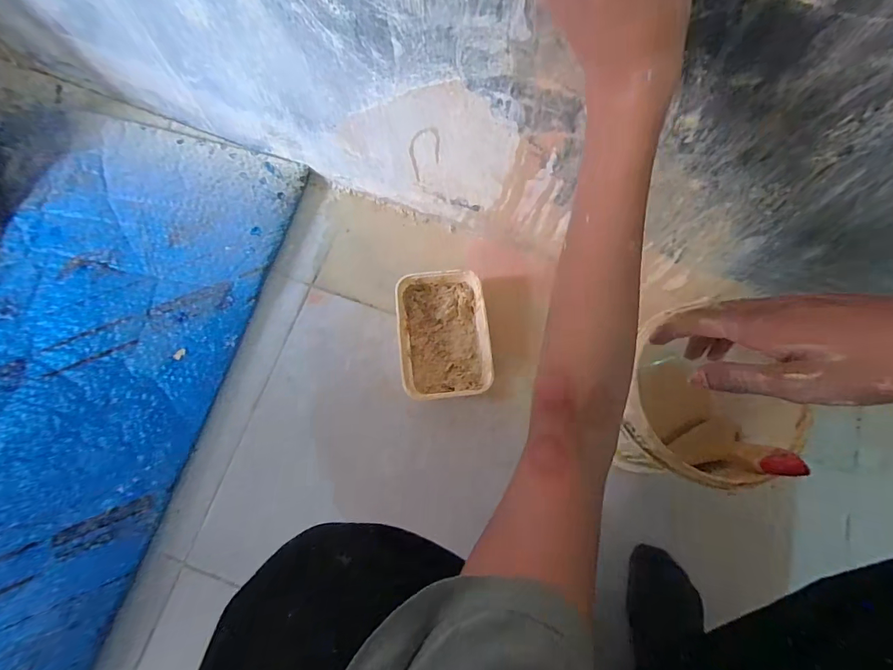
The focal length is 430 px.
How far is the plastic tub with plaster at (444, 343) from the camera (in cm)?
59.6
